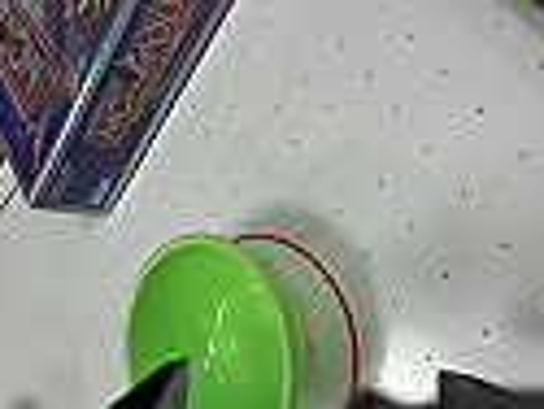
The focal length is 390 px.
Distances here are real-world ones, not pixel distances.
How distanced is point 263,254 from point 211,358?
2.73 inches

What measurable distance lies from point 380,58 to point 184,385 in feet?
0.566

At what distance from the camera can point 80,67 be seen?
25.6 centimetres

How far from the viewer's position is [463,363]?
0.164 metres

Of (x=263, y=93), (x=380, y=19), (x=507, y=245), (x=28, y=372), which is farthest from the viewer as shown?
(x=28, y=372)

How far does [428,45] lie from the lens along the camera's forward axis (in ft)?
0.610

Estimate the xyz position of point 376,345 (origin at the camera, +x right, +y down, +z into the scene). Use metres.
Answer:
(0.049, 0.066, 0.186)

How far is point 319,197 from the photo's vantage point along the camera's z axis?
211mm

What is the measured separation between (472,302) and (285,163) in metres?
0.117

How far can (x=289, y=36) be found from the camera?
23.4 centimetres

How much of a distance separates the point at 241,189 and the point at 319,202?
0.056 meters

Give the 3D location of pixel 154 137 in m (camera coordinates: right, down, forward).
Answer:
(-0.090, -0.052, 0.299)

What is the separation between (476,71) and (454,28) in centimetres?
2.4

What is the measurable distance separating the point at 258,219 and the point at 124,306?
0.486 ft

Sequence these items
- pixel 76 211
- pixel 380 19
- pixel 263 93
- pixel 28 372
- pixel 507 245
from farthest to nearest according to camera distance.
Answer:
pixel 28 372
pixel 76 211
pixel 263 93
pixel 380 19
pixel 507 245

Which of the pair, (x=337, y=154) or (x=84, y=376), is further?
(x=84, y=376)

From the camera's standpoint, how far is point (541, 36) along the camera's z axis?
160 millimetres

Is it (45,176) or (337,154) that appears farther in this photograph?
(45,176)

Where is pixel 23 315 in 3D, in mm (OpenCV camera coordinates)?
(-266, 120, 411)

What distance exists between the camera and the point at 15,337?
421 mm

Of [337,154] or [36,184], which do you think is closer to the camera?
[337,154]

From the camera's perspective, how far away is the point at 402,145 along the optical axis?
0.188 m

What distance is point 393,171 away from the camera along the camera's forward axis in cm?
19.0
